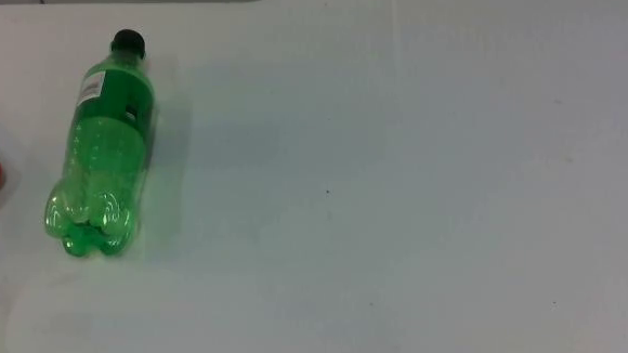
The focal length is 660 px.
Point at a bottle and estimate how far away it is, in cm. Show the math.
Position in the image: (94, 198)
Endpoints: (68, 137), (147, 149)
Size in the image = √((147 − 68)² + (149 − 137)²) = 80 px
Physical size ≈ 6.0 cm
Depth = focal length × physical size / size in the image = 660 × 6.0 / 80 = 49.5 cm
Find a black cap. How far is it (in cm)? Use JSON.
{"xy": [128, 41], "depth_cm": 59.9}
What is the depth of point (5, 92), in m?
0.62
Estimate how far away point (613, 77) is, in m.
0.61
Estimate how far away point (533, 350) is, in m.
0.43
